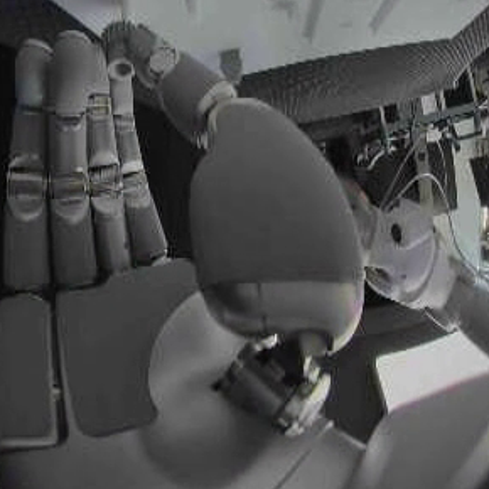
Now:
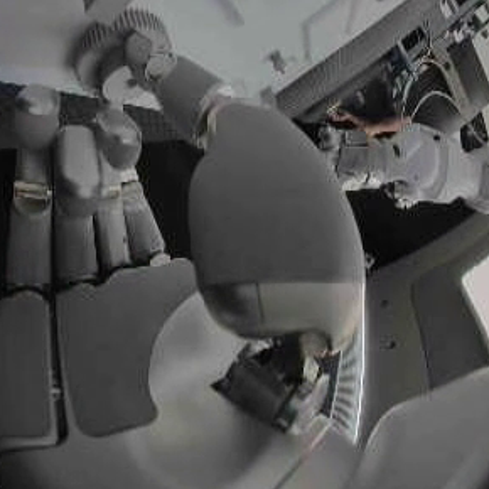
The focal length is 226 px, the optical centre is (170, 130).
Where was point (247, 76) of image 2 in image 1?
out of view
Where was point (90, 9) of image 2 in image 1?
moved
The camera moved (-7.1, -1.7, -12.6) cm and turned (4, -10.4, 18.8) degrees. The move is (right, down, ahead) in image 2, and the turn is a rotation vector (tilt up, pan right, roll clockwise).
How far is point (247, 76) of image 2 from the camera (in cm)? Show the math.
In image 1: out of view, so can't triangulate
Depth by eye ≈ 25.4 cm
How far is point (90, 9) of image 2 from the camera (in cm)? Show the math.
In image 1: it moved, so can't triangulate
Depth by eye ≈ 7.2 cm
